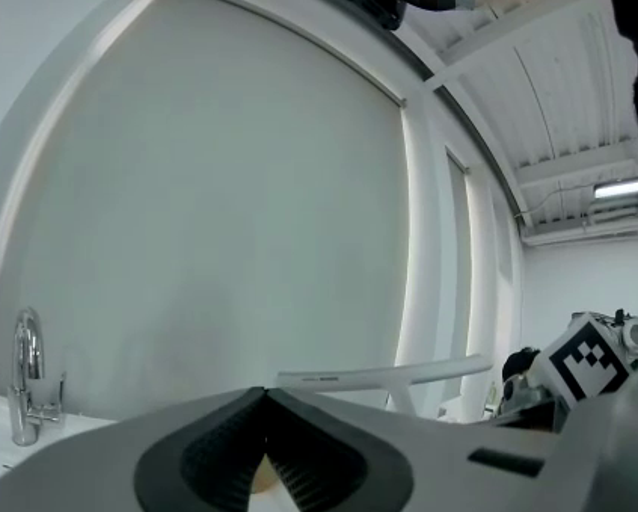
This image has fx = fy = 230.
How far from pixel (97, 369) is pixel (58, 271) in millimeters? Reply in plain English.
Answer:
279mm or so.
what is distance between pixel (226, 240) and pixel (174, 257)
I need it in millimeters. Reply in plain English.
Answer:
Roughly 163mm.
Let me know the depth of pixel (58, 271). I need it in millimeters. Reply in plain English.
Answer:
Maybe 338mm.
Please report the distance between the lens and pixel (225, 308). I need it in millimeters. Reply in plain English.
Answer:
Close to 609mm.
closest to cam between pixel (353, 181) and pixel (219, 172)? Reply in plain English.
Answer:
Pixel (219, 172) is in front.
